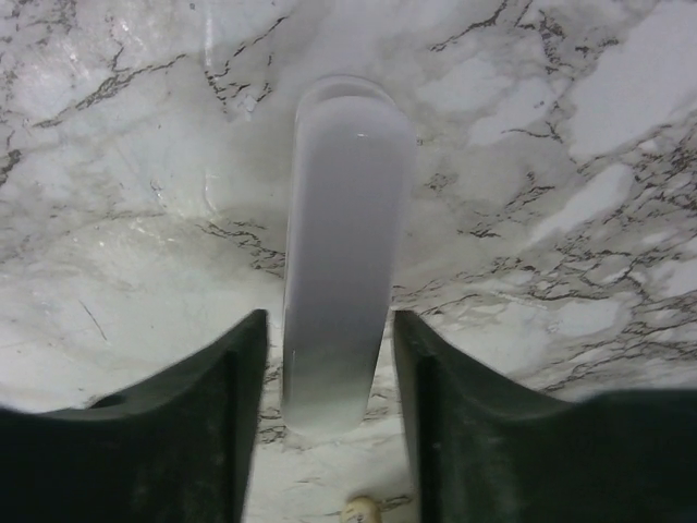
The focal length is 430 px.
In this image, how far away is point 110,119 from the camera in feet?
0.40

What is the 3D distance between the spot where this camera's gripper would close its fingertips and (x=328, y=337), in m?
0.03

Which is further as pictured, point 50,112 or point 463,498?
point 50,112

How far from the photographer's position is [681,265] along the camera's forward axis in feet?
0.59

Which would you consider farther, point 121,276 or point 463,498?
point 121,276

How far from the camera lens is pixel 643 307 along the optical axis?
194mm

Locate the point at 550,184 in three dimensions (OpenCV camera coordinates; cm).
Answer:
(7.0, -2.8, 15.0)

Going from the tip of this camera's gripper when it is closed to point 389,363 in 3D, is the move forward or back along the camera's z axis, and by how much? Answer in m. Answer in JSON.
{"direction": "forward", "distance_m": 0.048}

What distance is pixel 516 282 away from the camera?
17.6 centimetres

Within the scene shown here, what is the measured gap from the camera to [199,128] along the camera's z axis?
0.12 metres

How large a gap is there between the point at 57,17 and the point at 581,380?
258mm

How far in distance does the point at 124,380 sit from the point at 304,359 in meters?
0.11

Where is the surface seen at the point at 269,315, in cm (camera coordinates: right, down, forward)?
(-3.2, 2.1, 17.2)

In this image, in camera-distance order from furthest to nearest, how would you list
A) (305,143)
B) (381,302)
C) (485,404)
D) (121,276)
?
(121,276)
(381,302)
(305,143)
(485,404)

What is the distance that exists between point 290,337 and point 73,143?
8.5 centimetres

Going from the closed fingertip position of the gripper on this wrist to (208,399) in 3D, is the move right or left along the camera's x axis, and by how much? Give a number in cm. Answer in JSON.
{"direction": "left", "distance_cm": 2.0}

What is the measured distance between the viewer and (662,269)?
18.1 centimetres

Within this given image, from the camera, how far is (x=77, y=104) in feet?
0.39

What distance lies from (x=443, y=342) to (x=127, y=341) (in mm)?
131

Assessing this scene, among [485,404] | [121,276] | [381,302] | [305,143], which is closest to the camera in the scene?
[485,404]

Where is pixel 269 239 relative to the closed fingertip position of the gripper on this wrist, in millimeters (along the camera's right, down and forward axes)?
(-22, -27, 1)

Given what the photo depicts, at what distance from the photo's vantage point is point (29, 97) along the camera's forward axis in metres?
0.12

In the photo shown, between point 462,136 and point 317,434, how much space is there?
106 millimetres

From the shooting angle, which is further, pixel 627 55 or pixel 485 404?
pixel 627 55

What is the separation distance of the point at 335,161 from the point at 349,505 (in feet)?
0.81

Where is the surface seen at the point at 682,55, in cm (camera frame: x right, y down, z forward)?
(10.0, -6.3, 12.8)

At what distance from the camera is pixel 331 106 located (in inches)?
3.63
